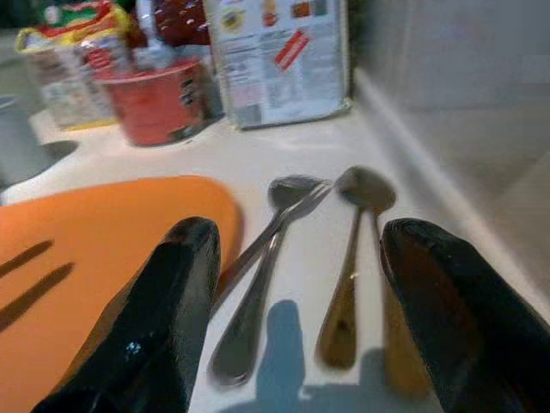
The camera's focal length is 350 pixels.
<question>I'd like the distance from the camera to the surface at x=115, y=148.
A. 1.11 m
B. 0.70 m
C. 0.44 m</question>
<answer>C</answer>
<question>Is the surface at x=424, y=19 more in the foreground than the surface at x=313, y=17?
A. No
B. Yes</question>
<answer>B</answer>
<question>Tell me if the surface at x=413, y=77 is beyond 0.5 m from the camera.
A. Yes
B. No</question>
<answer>B</answer>
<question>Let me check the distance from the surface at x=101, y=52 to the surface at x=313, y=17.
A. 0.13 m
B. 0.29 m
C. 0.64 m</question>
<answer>B</answer>
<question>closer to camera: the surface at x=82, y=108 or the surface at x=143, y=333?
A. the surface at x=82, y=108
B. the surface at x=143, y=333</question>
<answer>B</answer>
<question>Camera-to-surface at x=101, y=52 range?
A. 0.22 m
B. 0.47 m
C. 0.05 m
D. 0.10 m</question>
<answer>B</answer>
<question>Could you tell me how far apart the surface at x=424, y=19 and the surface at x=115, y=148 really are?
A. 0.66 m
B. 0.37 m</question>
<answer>B</answer>
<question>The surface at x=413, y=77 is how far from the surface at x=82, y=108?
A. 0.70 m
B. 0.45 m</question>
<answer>B</answer>
